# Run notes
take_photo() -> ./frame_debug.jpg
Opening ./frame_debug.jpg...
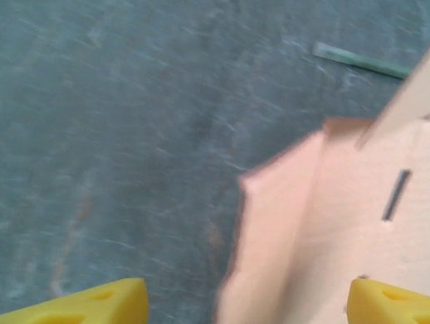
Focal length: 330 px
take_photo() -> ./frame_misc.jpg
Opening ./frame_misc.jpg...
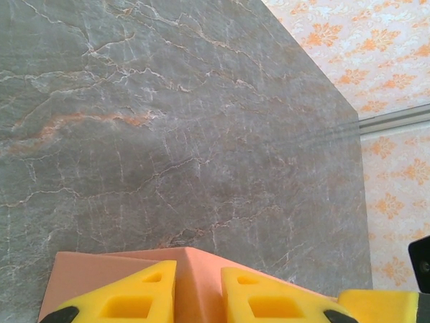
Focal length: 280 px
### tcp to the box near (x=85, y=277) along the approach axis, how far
2.6 centimetres

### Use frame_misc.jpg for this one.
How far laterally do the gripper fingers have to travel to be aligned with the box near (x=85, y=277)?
5.3 centimetres left

